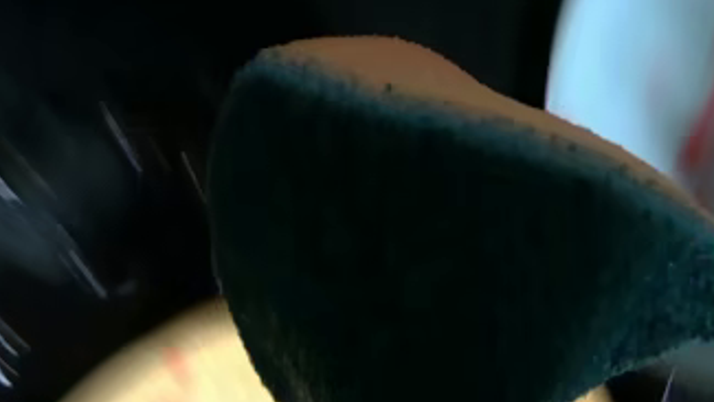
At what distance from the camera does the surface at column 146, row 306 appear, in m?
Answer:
0.181
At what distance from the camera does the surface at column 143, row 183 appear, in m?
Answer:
0.176
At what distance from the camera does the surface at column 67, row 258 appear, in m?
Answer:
0.173
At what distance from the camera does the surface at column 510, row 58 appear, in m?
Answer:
0.202
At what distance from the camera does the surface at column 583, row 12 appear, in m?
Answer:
0.190
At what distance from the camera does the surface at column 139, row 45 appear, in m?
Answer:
0.171
